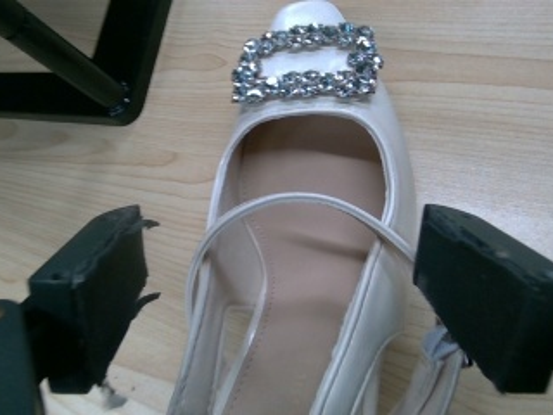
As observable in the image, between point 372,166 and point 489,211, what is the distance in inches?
1.91

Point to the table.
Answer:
(491, 137)

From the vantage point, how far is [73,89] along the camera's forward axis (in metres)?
0.221

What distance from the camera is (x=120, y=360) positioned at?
18.6 centimetres

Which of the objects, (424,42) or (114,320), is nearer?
(114,320)

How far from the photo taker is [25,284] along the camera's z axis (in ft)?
0.701

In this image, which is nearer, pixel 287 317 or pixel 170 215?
pixel 287 317

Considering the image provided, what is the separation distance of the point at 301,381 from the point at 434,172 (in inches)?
4.13

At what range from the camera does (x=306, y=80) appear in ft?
0.467

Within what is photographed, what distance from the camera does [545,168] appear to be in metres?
0.152

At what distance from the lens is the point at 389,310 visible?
0.122 m

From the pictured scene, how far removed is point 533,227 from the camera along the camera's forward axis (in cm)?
14.9

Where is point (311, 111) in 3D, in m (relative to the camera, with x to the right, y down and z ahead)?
(0.013, -0.036, 0.144)

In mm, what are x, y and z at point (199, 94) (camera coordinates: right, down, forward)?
(-43, -63, 207)

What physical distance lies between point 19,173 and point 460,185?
0.839 feet

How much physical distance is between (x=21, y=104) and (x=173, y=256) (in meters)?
0.153

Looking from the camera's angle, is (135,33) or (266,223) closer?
(266,223)

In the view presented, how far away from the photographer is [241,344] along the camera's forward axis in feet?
0.558
